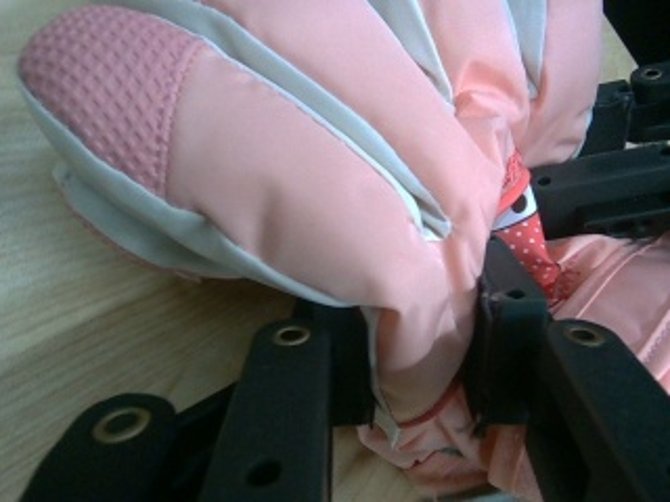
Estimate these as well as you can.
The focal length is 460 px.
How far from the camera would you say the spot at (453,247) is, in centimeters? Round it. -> 8 cm
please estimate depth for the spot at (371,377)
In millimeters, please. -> 83 mm
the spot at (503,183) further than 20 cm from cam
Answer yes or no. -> no
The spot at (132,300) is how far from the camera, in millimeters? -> 103 mm
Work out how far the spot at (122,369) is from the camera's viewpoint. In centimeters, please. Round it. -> 10 cm
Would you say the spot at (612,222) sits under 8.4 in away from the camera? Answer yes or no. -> yes
